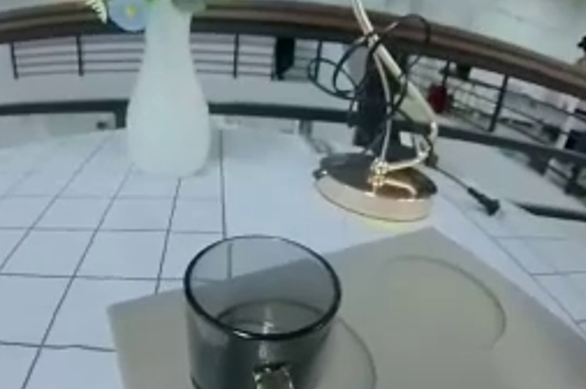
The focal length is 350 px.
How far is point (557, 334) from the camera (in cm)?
15.7
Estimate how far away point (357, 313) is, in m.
0.169
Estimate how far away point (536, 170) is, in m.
2.758
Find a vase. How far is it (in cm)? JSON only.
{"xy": [170, 135], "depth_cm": 37.4}
